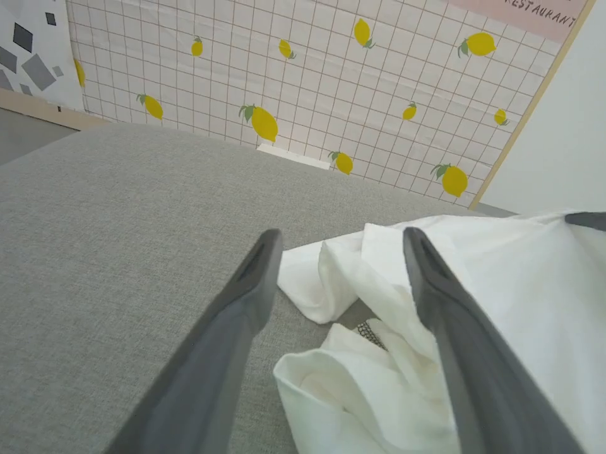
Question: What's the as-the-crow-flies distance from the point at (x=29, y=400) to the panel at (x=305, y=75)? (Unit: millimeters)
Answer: Taking depth into account, the point at (x=29, y=400) and the panel at (x=305, y=75) are 847 mm apart.

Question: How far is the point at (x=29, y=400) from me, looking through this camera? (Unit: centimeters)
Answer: The point at (x=29, y=400) sits 15.5 cm from the camera.

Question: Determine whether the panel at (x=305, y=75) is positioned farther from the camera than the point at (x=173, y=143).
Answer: Yes

